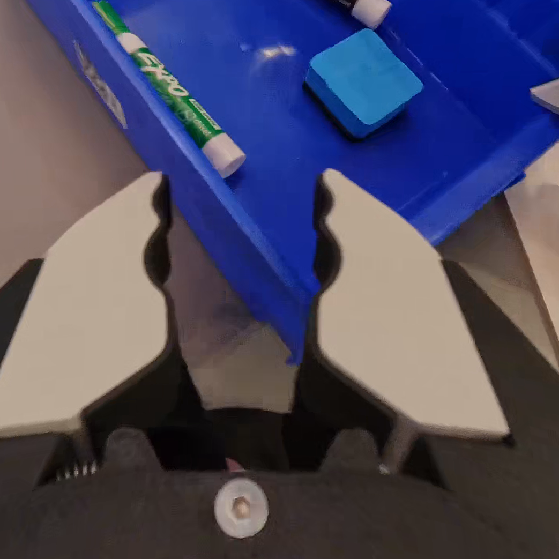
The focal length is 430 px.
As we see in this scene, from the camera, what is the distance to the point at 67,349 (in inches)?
2.82

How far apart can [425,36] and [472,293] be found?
0.234 m

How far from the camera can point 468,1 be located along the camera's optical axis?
228 millimetres

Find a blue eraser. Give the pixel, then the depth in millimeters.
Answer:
(364, 83), 229 millimeters

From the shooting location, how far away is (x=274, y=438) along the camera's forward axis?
19.3 cm

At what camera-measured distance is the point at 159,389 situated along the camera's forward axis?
7.3 centimetres

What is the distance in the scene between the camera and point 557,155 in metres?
0.280

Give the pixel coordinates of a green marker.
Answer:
(169,89)

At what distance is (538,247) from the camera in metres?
0.260

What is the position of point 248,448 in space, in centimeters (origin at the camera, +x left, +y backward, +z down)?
(1.4, -18.7, 6.6)

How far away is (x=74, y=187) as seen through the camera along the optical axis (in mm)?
200

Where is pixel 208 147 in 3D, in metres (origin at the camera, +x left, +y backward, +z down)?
(0.036, -0.204, -0.066)

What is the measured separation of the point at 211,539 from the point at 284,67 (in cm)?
24.8

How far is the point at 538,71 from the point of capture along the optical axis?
0.745 ft

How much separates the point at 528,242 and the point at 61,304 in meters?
0.256
